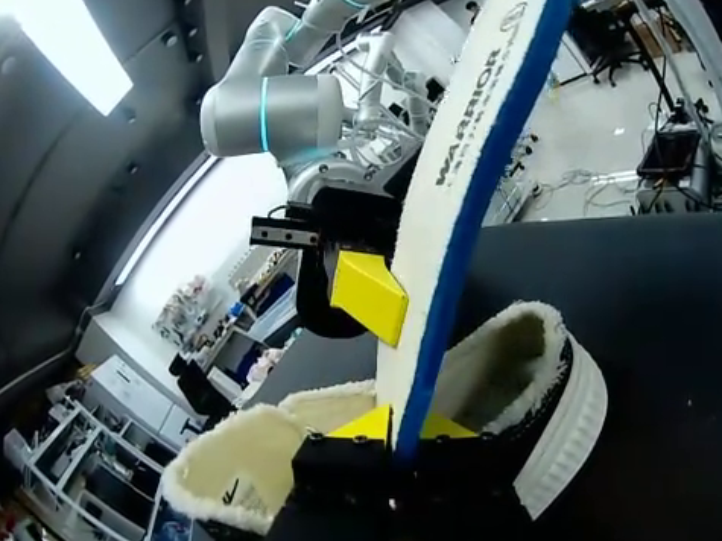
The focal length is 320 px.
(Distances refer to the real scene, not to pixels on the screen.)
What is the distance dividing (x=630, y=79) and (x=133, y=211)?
6023mm

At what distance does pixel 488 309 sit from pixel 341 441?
0.181m

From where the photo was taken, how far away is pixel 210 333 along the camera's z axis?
4329mm

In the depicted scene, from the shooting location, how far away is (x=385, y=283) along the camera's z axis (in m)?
0.115

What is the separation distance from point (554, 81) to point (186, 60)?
4463mm

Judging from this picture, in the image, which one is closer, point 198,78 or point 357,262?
point 357,262

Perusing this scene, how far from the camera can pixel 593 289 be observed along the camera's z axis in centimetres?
15.6

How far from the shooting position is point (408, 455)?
7.9cm

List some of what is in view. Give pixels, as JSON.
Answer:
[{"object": "insole", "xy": [470, 161]}]

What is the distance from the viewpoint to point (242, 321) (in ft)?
13.941

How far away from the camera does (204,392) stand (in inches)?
112.68

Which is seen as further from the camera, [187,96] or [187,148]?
[187,148]

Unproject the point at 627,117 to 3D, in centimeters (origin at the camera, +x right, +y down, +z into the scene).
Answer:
(179.9, -113.8, 148.1)

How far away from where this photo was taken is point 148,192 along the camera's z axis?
3796 mm

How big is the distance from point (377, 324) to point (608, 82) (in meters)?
3.549

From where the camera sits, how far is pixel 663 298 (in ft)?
0.357

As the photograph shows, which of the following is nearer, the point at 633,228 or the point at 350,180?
the point at 633,228

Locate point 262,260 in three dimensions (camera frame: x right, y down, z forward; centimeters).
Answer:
(-143.0, -15.4, 449.5)
